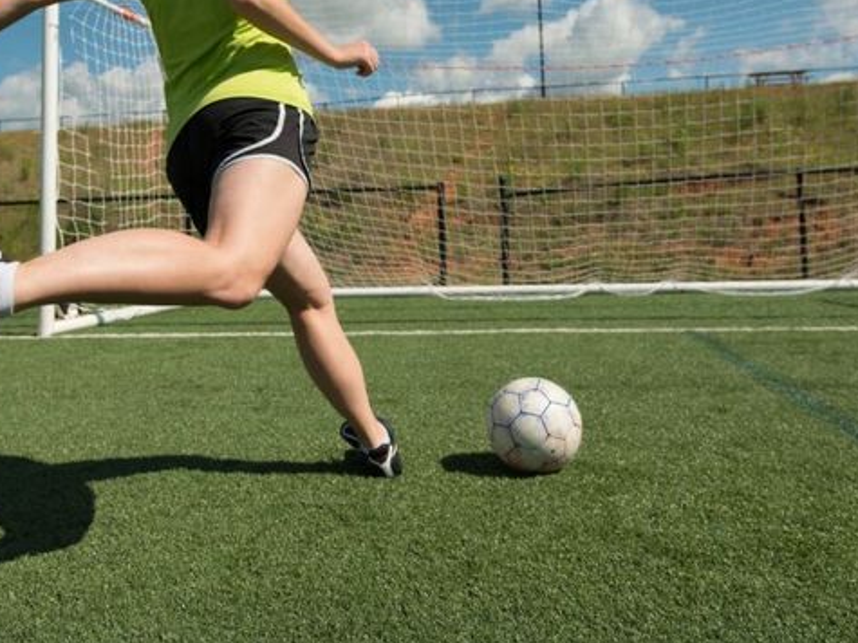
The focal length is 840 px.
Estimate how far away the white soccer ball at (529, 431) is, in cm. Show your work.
Opposite edges: (535, 376), (535, 474)
True size: about 30.1 cm
Size in pixels = 474 - 376 = 98 px
Distance = focal length * true size / size in pixels = 840 * 30.1 / 98 = 258.0 cm
